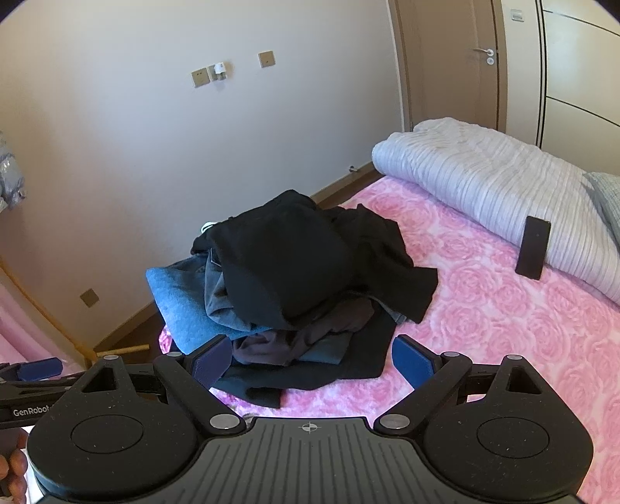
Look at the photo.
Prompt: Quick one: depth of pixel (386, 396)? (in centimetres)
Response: Around 46.8 centimetres.

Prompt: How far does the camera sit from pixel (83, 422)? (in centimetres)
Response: 4.6 centimetres or so.

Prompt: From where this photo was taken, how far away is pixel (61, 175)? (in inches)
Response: Around 34.9 inches.

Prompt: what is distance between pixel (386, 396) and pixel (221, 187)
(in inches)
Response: My estimate is 51.7 inches.

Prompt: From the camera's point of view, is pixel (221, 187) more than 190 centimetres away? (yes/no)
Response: No

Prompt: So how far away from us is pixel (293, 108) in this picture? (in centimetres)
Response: It's about 148.3 centimetres away.

